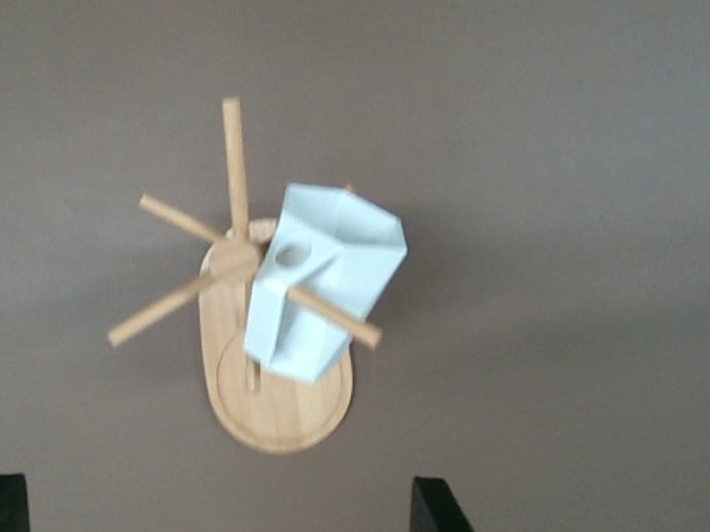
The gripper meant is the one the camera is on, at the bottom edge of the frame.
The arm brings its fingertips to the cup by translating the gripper 4.7 cm right, 3.6 cm up and 21.1 cm forward.
